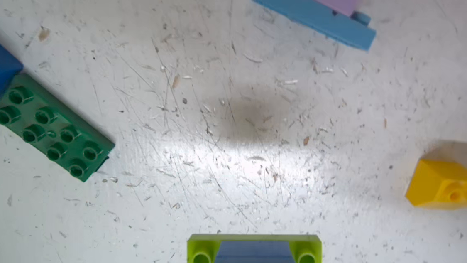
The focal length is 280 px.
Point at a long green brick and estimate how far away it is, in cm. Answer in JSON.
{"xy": [29, 110], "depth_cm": 16.8}
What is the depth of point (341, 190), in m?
0.210
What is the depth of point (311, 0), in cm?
13.0
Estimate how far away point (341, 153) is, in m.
0.197
